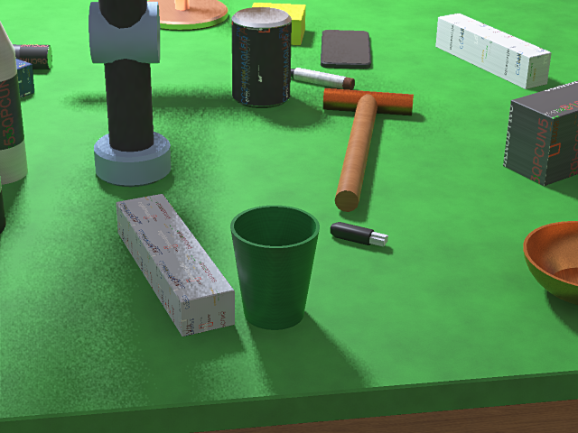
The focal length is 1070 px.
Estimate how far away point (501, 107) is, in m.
1.359
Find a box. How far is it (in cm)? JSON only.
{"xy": [493, 50], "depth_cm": 145.2}
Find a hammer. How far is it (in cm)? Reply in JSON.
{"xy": [360, 134], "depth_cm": 121.5}
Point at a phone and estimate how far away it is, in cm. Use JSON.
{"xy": [345, 50], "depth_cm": 151.7}
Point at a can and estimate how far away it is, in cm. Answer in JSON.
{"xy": [261, 57], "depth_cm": 130.9}
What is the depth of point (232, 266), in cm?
100.5
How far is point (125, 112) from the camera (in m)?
1.120
